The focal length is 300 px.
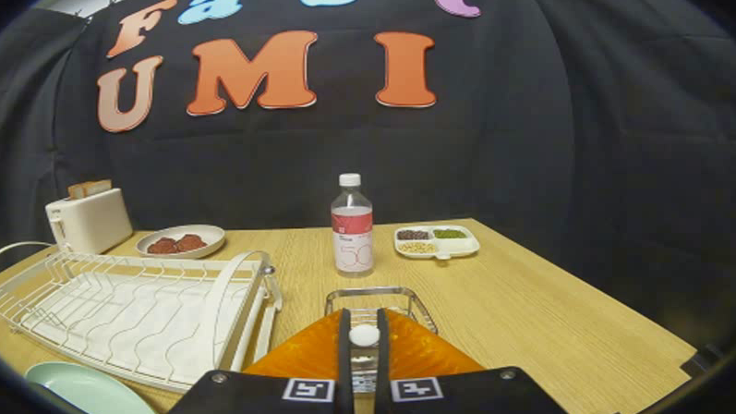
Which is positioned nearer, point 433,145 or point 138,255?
point 138,255

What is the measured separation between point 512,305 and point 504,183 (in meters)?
0.493

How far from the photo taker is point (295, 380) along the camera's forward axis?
0.068 metres

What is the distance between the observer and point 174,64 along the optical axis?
0.596 meters

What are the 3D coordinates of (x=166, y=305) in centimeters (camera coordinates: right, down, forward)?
(-26.5, 15.1, 31.8)

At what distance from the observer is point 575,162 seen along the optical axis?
73.4cm

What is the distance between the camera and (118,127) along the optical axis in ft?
2.007

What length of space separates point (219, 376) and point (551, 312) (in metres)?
0.378

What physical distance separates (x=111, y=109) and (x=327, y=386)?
97.7cm

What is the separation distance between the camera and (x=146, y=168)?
653 millimetres

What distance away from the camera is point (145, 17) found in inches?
21.06

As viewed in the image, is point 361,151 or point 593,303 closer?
point 593,303

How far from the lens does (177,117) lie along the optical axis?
0.634m

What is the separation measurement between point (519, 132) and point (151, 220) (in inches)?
40.93

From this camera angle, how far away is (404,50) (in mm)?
659

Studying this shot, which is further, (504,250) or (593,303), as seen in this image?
(504,250)

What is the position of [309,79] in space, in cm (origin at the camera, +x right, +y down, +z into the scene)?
(-13.5, -34.7, 65.3)
